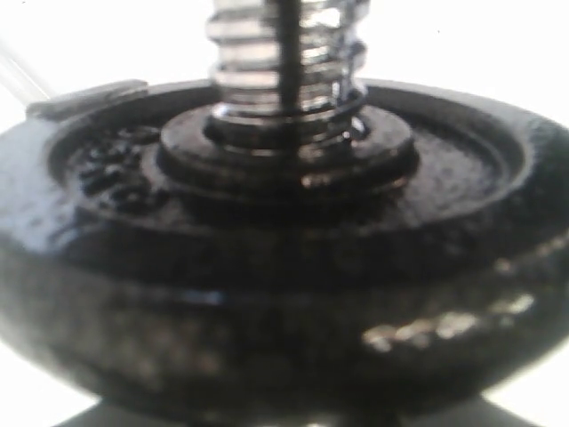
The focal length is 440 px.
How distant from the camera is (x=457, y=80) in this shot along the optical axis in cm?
26.2

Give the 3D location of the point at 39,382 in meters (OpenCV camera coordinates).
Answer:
(-0.115, 0.089, 0.209)

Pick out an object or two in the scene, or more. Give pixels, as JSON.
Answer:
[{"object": "blurred disc", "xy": [284, 294]}]

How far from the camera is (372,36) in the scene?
268 millimetres

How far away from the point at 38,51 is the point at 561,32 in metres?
0.309

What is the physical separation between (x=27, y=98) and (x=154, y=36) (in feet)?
0.252

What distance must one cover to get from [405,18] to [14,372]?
28.6 centimetres

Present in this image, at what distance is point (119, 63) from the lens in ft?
0.819

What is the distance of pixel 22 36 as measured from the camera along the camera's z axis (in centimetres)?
24.8

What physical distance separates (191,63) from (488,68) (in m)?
0.176

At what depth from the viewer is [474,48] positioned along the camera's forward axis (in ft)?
0.877

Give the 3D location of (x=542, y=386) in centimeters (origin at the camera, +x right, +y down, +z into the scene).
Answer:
(12.9, 9.6, 21.9)

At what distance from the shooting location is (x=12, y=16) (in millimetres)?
250

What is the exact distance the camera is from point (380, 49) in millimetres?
266

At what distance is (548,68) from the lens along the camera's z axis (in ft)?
0.870
